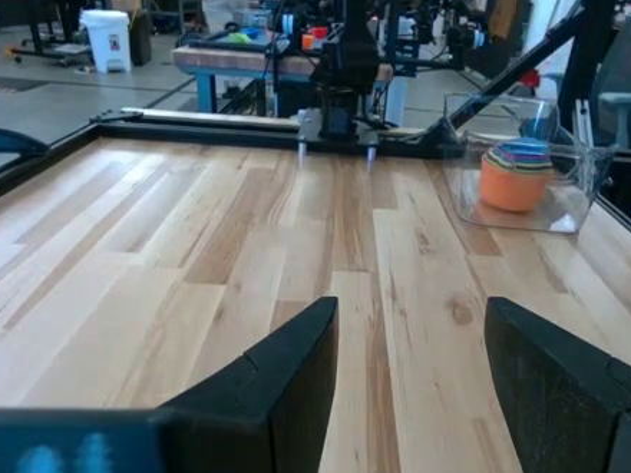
In this image, the depth of the measuring cups at x=512, y=175 is roughly 48 centimeters.
The estimated depth of point x=376, y=121 from the camera is 76 centimeters.
As far as I can tell, point x=429, y=2 is 191 centimeters from the camera.
Point x=594, y=293 and point x=220, y=387 differ in depth, and the closer of them is point x=220, y=387.
From the viewpoint of this photo, point x=433, y=376 is 32 centimeters away.
Of point x=372, y=340 and point x=98, y=29, the camera is closer to point x=372, y=340.
